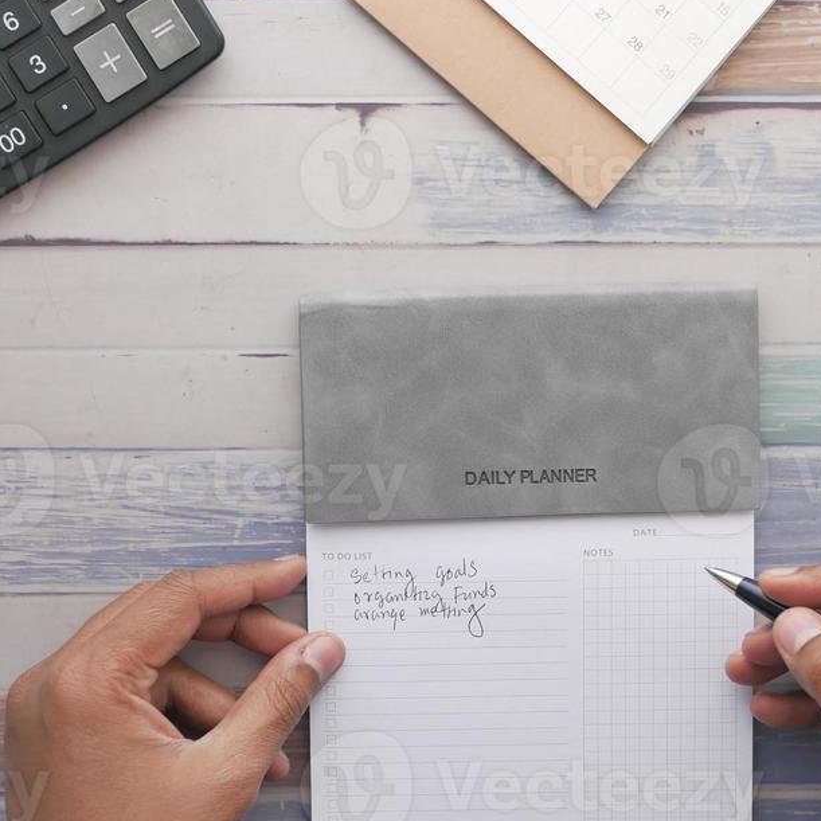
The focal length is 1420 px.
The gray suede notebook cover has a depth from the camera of 49 centimetres.
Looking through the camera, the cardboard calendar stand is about 49 centimetres away.
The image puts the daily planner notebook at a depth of 50 centimetres.
